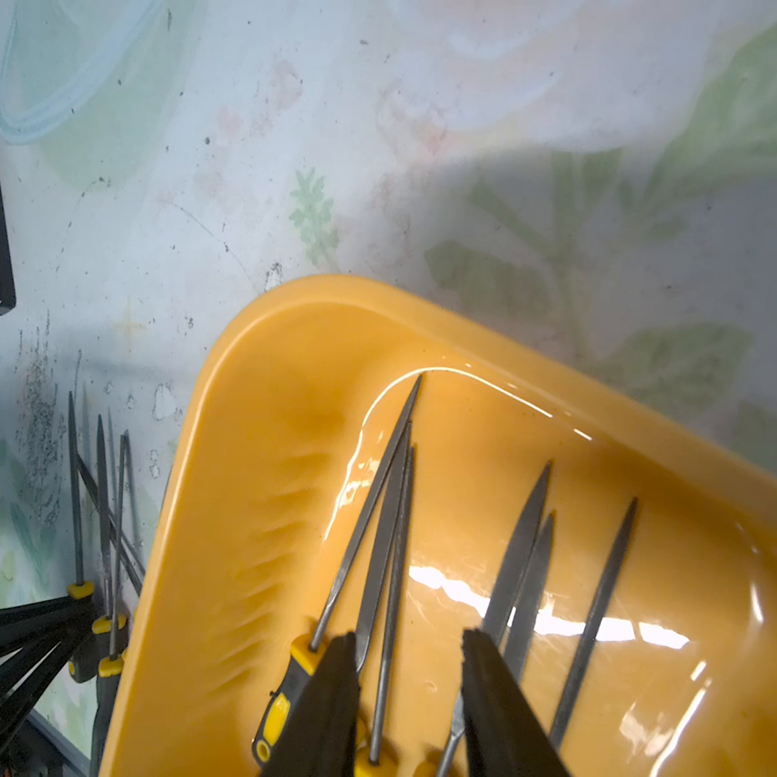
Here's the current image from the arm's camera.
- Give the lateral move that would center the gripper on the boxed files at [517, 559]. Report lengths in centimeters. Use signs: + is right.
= 3.8
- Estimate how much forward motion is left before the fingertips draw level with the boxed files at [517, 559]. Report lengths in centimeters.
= 4.3
